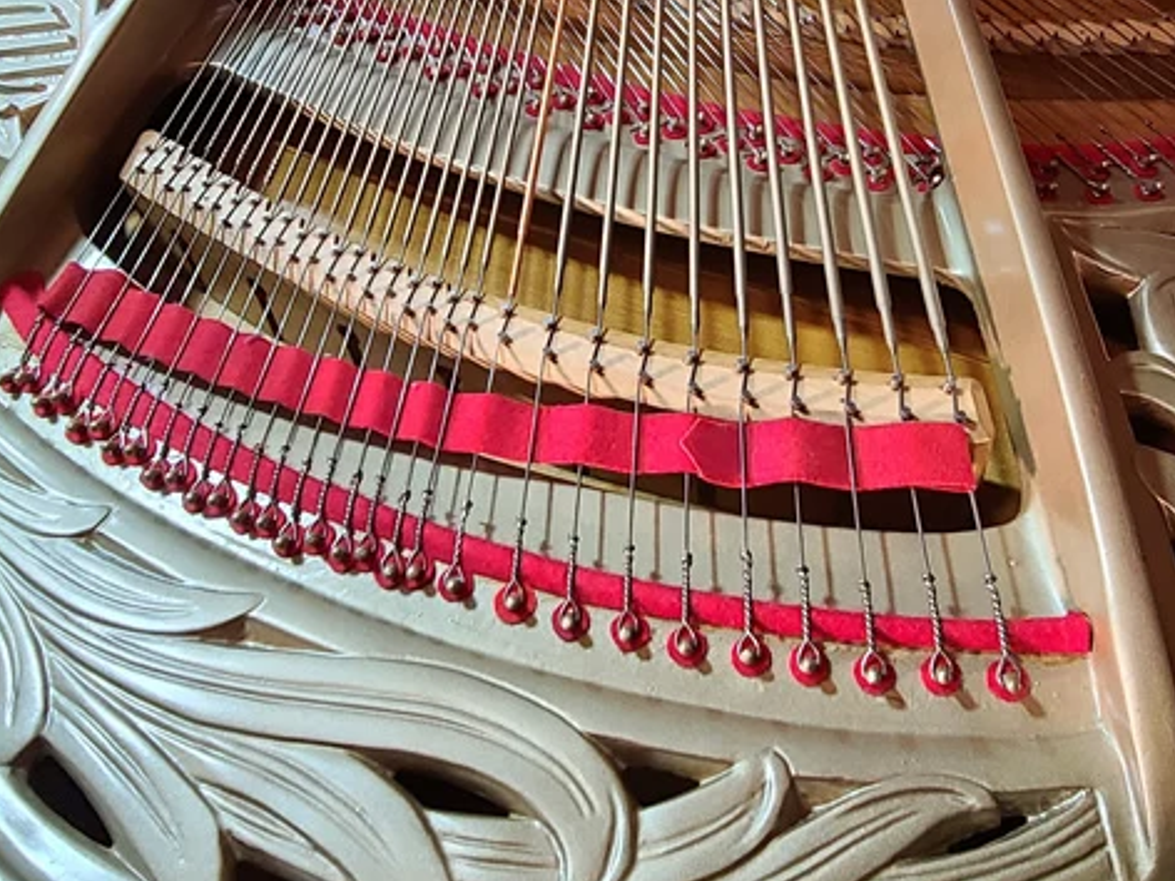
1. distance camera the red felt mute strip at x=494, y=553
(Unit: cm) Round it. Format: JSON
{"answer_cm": 71}
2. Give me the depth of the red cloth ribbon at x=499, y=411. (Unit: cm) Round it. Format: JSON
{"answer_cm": 78}
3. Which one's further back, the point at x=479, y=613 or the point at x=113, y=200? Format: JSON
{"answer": "point at x=113, y=200"}
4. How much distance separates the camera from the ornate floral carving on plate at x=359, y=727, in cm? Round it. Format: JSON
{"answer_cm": 65}
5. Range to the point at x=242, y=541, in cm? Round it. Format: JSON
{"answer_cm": 72}
